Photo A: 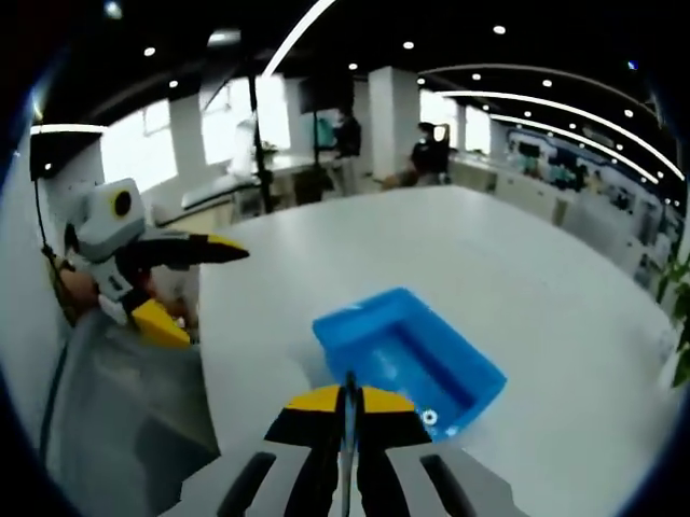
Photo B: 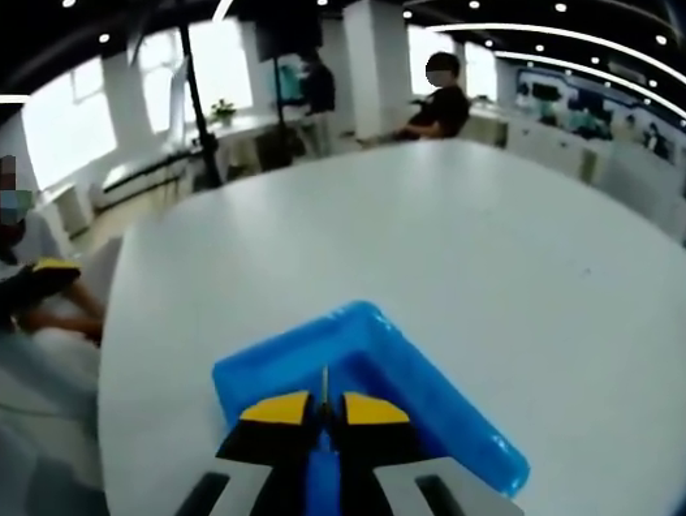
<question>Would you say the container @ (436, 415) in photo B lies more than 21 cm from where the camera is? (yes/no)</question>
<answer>No.</answer>
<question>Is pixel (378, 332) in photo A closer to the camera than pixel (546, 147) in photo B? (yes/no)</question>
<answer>Yes.</answer>
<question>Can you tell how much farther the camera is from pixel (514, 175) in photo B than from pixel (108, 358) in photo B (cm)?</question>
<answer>40.2 cm.</answer>
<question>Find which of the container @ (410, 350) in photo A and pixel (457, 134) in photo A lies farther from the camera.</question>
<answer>Pixel (457, 134) in photo A.</answer>
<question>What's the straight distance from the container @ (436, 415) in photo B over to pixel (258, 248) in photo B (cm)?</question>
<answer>30.9 cm.</answer>
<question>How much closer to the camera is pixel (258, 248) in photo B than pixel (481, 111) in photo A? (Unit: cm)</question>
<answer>356.2 cm.</answer>
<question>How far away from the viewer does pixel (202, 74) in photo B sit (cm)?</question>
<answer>275.7 cm.</answer>
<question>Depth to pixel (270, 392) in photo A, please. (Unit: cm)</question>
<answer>21.4 cm.</answer>
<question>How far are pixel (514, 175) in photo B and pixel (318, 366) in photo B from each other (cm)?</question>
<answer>69.7 cm.</answer>
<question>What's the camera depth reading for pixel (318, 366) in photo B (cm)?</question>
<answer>20.5 cm.</answer>
